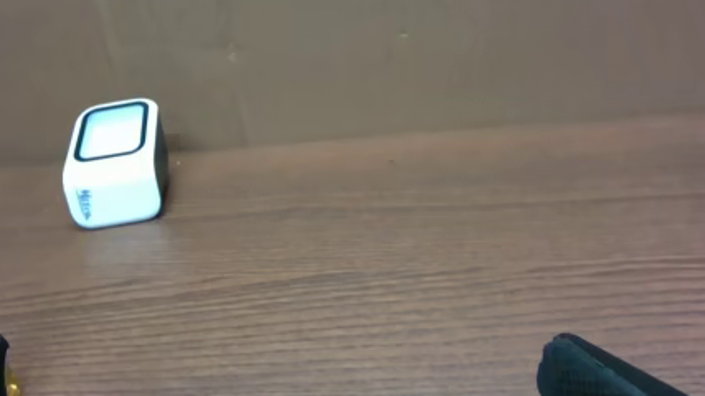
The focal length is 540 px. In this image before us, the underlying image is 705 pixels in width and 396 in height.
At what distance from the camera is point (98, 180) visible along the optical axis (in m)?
0.476

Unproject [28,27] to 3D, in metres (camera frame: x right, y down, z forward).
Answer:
(-0.383, -0.202, 0.579)

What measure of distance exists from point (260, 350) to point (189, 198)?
0.240 meters

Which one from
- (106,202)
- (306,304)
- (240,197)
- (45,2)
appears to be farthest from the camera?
(45,2)

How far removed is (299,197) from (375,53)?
0.613 ft

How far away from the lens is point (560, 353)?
0.096m

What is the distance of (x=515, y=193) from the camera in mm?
493

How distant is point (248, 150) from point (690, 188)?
0.434m

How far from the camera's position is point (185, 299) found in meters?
0.400

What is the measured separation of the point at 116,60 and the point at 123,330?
36.0 centimetres

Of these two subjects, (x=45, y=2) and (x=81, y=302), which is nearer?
(x=81, y=302)

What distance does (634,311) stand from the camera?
1.183 ft

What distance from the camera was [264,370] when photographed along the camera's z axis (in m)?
0.336

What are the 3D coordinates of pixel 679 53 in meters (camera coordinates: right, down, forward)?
(0.329, -0.148, 0.578)

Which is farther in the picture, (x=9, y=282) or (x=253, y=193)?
(x=253, y=193)

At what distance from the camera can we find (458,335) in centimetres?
35.2

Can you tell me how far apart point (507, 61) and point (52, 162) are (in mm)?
574

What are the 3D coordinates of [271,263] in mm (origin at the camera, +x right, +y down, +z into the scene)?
(-66, 52, 432)

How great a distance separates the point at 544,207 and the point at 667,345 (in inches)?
6.19

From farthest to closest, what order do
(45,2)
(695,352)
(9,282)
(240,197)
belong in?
(45,2) > (240,197) > (9,282) > (695,352)

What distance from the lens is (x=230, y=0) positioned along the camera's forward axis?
560mm

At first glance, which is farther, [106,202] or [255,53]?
[255,53]

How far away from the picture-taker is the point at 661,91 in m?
0.597
